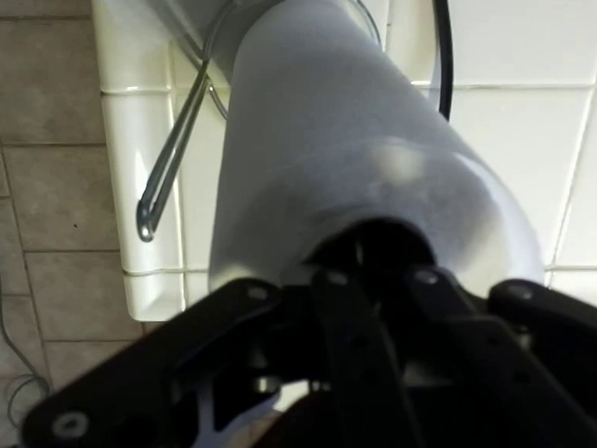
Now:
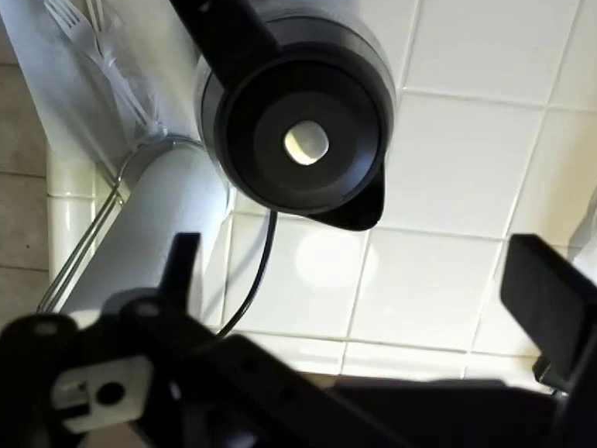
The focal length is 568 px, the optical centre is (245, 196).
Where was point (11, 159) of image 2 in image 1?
[45, 128]
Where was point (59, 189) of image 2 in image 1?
[119, 83]
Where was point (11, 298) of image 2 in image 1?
[63, 284]
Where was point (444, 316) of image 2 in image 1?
out of view
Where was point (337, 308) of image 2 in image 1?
[539, 223]
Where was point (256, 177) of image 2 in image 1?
out of view
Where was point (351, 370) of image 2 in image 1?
hidden
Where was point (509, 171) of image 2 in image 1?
out of view
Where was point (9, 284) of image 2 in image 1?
[60, 270]
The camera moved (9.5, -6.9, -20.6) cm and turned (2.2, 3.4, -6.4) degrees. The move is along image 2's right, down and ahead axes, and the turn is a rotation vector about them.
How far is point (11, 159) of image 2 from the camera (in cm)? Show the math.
In image 1: (45, 128)
Lens distortion: small
Without the rotation = (45, 128) rotated by (-2.2, -3.4, 6.4) degrees = (15, 125)
Disparity in y = 125 − 159 = -34 px
Pixels from centre = 125 − 196 = -71 px
Depth = (focal length × move down − pixels from centre × move ahead) / disparity = (568 × (-6.9) − (-71) × (-20.6)) / (-34) = (-3919.2 − 1462.6) / (-34) = -5381.8 / (-34) = 158.3 cm
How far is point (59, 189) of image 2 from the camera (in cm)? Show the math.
In image 1: (119, 83)
Lens distortion: small
Without the rotation = (119, 83) rotated by (-2.2, -3.4, 6.4) degrees = (97, 89)
Disparity in y = 89 − 189 = -100 px
Pixels from centre = 89 − 196 = -107 px
Depth = (focal length × move down − pixels from centre × move ahead) / disparity = (568 × (-6.9) − (-107) × (-20.6)) / (-100) = (-3919.2 − 2204.2) / (-100) = -6123.4 / (-100) = 61.2 cm
